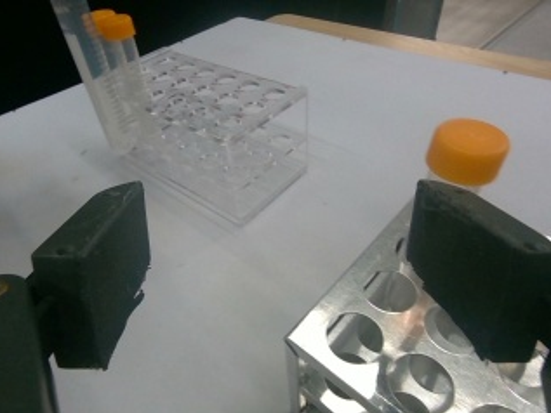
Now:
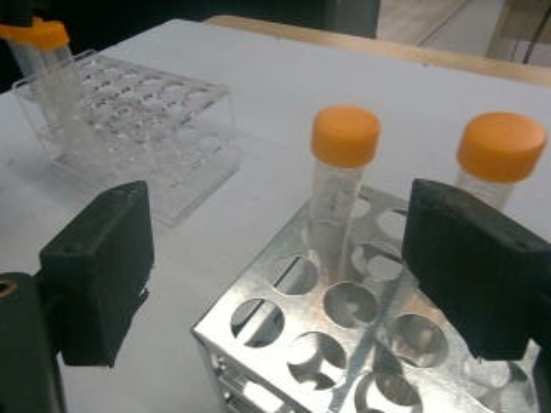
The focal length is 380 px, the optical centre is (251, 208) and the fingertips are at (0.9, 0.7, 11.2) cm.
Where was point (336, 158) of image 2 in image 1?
[457, 175]
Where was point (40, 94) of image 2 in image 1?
[110, 87]
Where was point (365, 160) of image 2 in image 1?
[489, 178]
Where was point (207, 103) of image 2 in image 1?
[285, 105]
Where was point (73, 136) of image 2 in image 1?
[147, 130]
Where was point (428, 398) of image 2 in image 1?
out of view
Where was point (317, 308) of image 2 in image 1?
[417, 327]
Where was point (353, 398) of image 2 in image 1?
out of view
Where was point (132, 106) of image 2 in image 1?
[209, 104]
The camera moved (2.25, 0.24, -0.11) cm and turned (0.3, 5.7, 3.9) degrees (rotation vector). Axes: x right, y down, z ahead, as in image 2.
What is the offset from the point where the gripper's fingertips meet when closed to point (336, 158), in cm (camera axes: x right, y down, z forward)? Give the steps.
Same point in image 1: (457, 175)
Lens distortion: small
Without the rotation = (457, 175) rotated by (-0.3, -5.7, -3.9) degrees = (408, 166)
Parallax in x = 408 - 336 = 72 px
Pixels from centre = 408 - 251 = 157 px
Depth = (focal length * move right - pixels from centre * move ahead) / parallax = (380 * 2.25 - 157 * (-0.11)) / 72 = (855 - (-17.27)) / 72 = 872.27 / 72 = 12.1 cm
Right of the camera = (x - centre x) * depth / focal length = (336 - 251) * 12.1 / 380 = 2.7 cm
Down from the camera = (y - centre y) * depth / focal length = (158 - 208) * 12.1 / 380 = -1.6 cm
Offset = (right, down, depth) - fingertips = (2.7, -1.6, 12.1) - (0.9, 0.7, 11.2) = (1.8, -2.3, 0.9) cm
Between the fingers? no
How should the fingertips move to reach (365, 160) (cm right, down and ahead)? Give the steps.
Same point in image 1: (489, 178)
Lens distortion: small
Without the rotation = (489, 178) rotated by (-0.3, -5.7, -3.9) degrees = (437, 168)
Parallax in x = 437 - 365 = 72 px
Pixels from centre = 437 - 251 = 186 px
Depth = (focal length * move right - pixels from centre * move ahead) / parallax = (380 * 2.25 - 186 * (-0.11)) / 72 = (855 - (-20.46)) / 72 = 875.46 / 72 = 12.2 cm
Right of the camera = (x - centre x) * depth / focal length = (365 - 251) * 12.2 / 380 = 3.7 cm
Down from the camera = (y - centre y) * depth / focal length = (160 - 208) * 12.2 / 380 = -1.5 cm
Offset = (right, down, depth) - fingertips = (3.7, -1.5, 12.2) - (0.9, 0.7, 11.2) = (2.8, -2.2, 1.0) cm
Between the fingers? no
